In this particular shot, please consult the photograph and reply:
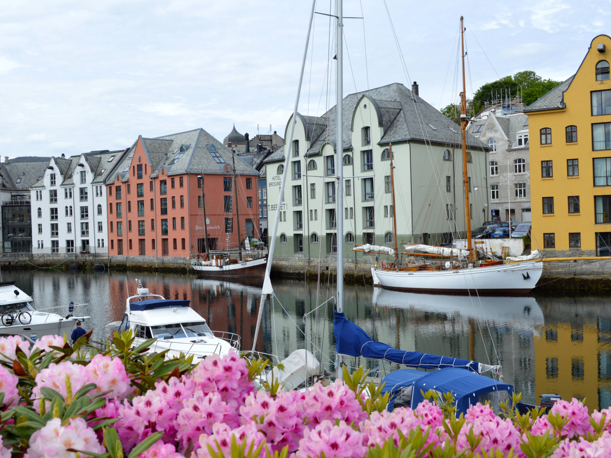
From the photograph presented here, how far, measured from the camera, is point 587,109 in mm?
42566

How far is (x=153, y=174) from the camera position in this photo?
74.4 metres

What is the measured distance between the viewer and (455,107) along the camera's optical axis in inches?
3049

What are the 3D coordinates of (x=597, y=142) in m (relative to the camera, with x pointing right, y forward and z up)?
(21.45, 42.53, 6.34)

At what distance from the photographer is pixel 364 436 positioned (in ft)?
10.7

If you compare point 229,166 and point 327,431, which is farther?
point 229,166

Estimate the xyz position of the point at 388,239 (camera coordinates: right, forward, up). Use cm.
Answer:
(744, 5232, -98)

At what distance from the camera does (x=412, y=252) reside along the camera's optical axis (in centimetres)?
4626

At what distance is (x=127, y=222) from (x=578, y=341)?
63.6 m

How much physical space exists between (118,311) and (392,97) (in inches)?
1377

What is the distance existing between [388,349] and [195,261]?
50005 mm

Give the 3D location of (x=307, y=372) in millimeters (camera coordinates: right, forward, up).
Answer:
(59, 15055, -3716)

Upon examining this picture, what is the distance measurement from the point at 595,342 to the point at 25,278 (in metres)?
62.2

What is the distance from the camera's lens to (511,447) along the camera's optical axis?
3436mm

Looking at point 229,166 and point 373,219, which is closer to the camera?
point 373,219

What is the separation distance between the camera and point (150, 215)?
244 ft

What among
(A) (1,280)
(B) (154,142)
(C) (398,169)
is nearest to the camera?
(C) (398,169)

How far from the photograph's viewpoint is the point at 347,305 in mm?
38180

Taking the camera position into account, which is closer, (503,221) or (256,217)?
(503,221)

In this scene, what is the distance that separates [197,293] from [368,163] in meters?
20.4

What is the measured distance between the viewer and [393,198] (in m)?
47.4

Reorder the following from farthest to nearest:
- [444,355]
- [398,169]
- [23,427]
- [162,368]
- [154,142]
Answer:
1. [154,142]
2. [398,169]
3. [444,355]
4. [162,368]
5. [23,427]

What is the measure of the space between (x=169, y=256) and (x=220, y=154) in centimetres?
1490
